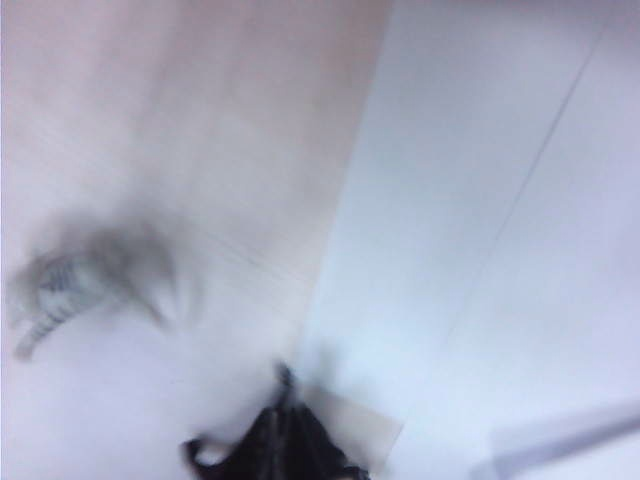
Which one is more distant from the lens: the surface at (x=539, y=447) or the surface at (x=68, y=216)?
the surface at (x=68, y=216)
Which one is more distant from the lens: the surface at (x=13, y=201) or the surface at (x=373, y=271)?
the surface at (x=13, y=201)
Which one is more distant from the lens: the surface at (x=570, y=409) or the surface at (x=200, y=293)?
the surface at (x=200, y=293)
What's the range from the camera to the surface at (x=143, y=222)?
6.5 inches
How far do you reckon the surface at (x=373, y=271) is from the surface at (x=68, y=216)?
4.7 inches
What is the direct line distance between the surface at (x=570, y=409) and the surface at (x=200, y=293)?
4.7 inches
